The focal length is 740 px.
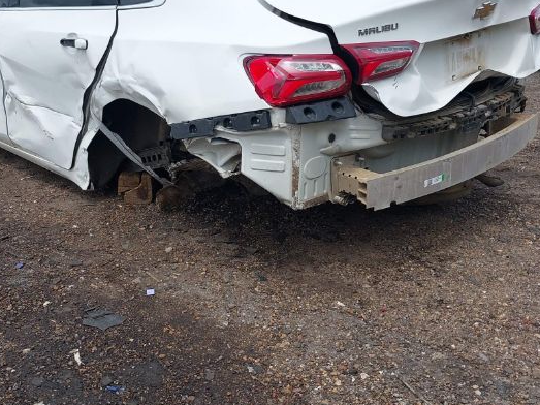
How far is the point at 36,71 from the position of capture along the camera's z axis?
165 inches

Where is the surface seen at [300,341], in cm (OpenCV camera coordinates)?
(13, 58, 315)

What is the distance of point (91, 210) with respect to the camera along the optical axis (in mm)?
4470

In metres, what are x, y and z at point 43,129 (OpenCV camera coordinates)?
(-1.34, -0.43, 4.30)

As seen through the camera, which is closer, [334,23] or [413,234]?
[334,23]

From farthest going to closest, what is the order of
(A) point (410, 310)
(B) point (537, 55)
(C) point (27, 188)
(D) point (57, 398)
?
1. (C) point (27, 188)
2. (B) point (537, 55)
3. (A) point (410, 310)
4. (D) point (57, 398)

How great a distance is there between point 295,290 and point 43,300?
1.20 metres

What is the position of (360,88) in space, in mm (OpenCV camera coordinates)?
(382, -483, 3152)

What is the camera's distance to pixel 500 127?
399 cm

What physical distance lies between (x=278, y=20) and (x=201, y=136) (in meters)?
0.61

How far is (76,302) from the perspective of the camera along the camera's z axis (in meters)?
3.46

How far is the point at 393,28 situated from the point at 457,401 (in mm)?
1497

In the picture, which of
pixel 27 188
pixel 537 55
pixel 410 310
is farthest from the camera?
pixel 27 188

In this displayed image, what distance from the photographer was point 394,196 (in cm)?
325

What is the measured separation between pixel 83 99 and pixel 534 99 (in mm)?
4508

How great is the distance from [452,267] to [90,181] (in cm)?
204

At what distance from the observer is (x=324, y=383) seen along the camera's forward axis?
2.89 metres

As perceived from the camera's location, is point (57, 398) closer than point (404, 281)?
Yes

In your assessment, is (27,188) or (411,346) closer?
(411,346)

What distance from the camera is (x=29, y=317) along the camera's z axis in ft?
10.9

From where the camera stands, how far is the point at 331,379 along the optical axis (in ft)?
9.56

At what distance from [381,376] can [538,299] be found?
966mm

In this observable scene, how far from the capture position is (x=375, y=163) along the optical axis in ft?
11.1
